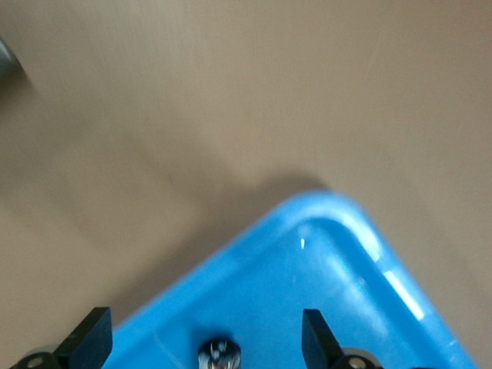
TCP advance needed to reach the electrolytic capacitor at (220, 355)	5.5 cm
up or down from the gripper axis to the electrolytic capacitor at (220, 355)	down
